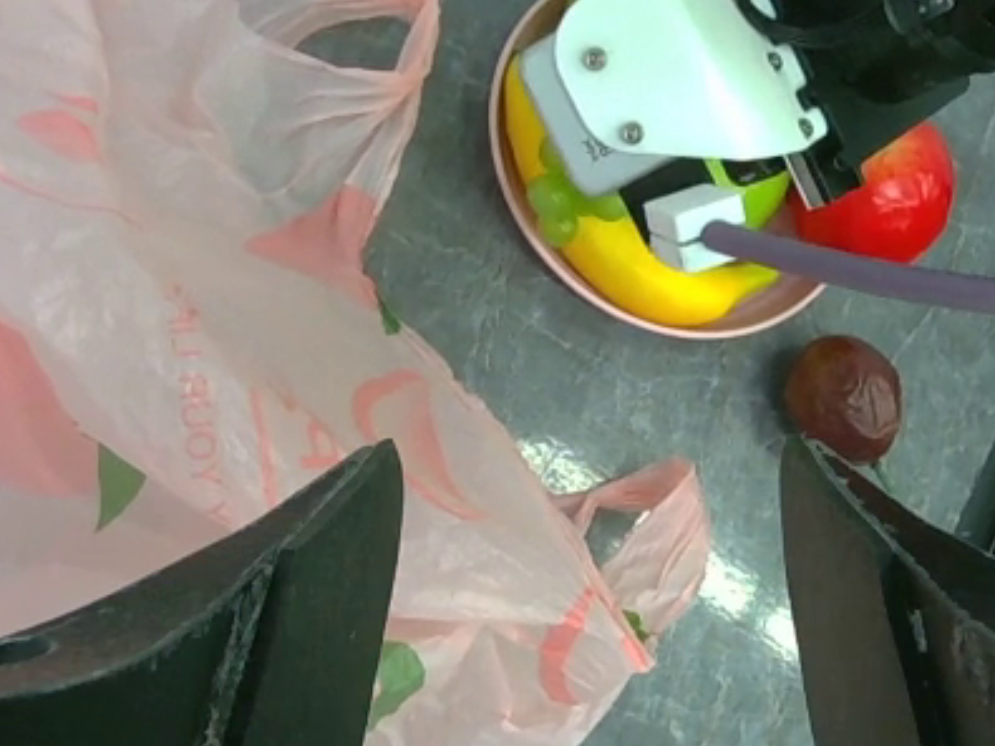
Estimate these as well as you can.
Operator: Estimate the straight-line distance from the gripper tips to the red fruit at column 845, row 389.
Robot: Approximately 0.331 m.
